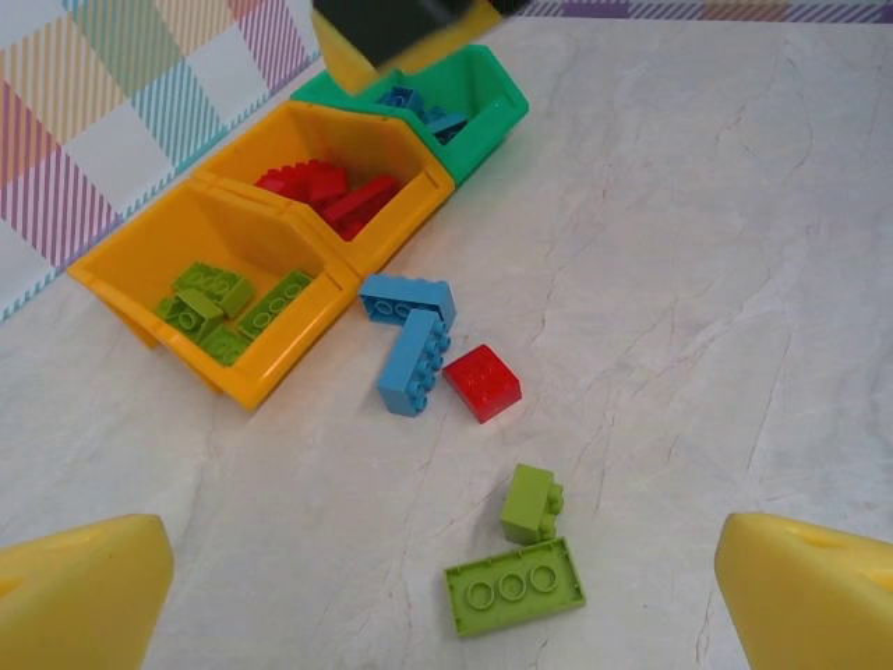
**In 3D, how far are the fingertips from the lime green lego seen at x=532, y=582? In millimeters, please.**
196 millimeters

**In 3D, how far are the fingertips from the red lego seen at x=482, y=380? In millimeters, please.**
244 millimeters

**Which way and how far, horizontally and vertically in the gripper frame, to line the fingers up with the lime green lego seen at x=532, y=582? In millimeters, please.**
right: 45 millimeters / down: 151 millimeters

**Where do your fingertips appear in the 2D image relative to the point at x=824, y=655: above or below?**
above

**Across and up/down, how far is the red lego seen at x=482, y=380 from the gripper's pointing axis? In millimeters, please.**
right: 26 millimeters / down: 98 millimeters

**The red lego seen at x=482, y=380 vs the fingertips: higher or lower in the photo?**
higher

